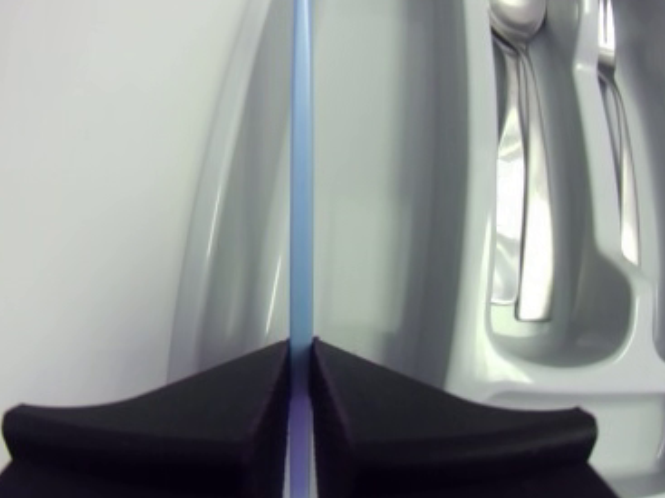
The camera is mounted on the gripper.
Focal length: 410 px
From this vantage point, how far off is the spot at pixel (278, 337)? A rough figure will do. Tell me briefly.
About 16 centimetres.

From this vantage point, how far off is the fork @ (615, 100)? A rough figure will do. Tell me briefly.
About 18 centimetres.

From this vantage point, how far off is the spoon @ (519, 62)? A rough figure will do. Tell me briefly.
About 18 centimetres.

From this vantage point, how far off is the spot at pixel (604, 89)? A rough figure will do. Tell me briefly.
About 18 centimetres.

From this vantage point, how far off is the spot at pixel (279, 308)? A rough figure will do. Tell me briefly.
About 16 centimetres.

